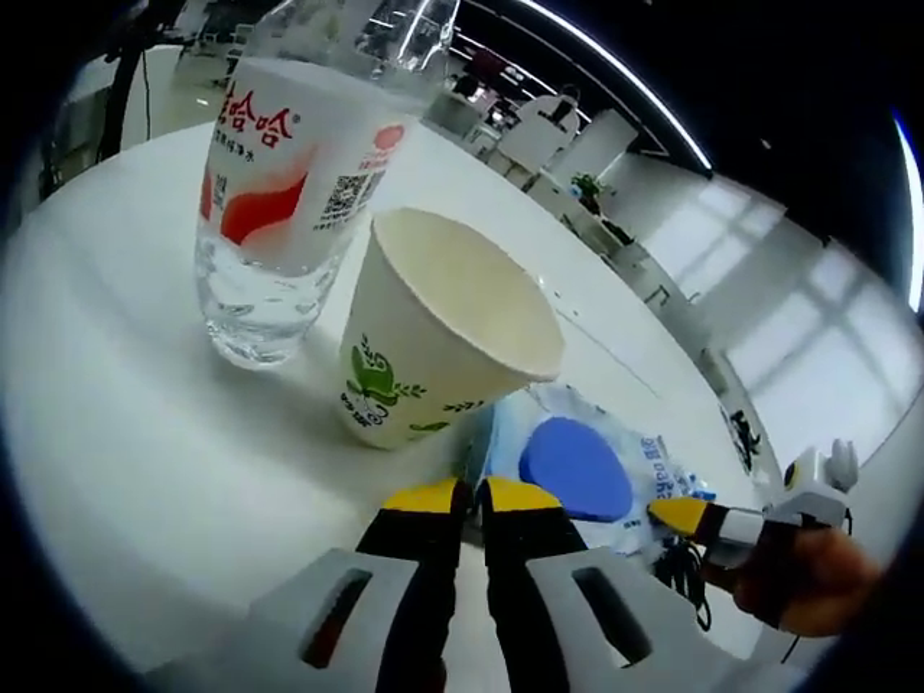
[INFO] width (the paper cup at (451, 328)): 6.7 cm
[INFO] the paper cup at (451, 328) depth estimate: 7.0 cm
